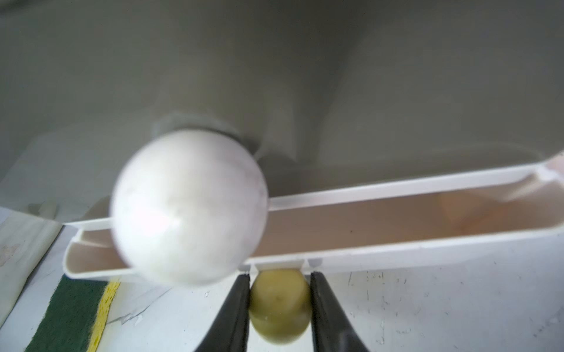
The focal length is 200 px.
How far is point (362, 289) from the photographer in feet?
0.569

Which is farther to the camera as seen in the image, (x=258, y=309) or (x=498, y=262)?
(x=498, y=262)

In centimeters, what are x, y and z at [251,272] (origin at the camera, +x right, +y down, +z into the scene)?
(-1.3, 4.5, 9.5)

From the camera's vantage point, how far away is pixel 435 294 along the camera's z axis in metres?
0.161

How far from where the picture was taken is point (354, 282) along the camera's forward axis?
17.7 centimetres

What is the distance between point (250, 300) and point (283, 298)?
14mm

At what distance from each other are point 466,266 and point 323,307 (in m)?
0.172

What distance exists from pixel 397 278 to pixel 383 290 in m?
0.016

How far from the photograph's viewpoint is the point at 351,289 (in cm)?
17.5

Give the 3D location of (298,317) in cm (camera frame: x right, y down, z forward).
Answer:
(0.8, 5.4, 7.8)

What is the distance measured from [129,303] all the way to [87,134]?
0.828ft

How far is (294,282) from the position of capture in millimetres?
83

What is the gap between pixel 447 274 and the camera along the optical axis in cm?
16.5

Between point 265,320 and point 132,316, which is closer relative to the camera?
point 265,320

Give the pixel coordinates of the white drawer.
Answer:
(396,252)

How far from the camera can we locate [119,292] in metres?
0.224

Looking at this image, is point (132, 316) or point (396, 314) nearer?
point (396, 314)

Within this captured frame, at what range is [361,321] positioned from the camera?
0.164m
